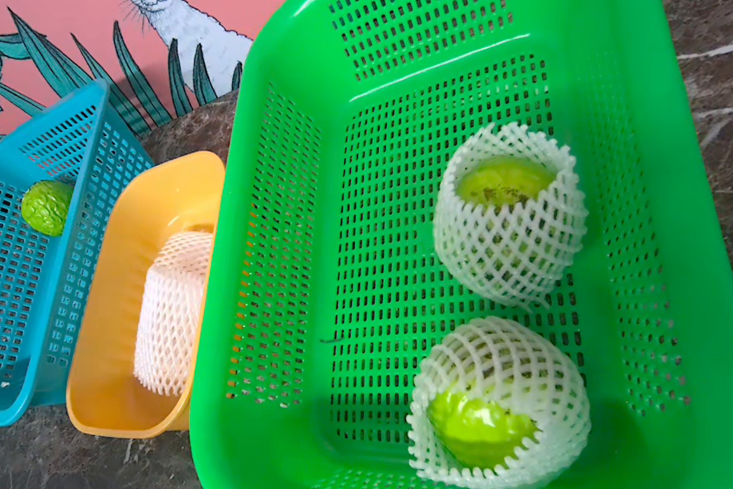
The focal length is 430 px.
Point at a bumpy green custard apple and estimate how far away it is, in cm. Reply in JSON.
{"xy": [478, 431], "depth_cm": 18.8}
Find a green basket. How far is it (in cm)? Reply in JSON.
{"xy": [496, 16], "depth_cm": 33.3}
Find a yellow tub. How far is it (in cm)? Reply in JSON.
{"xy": [168, 202], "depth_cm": 47.6}
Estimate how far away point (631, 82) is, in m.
0.200
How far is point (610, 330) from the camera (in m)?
0.243
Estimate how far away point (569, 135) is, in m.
0.295
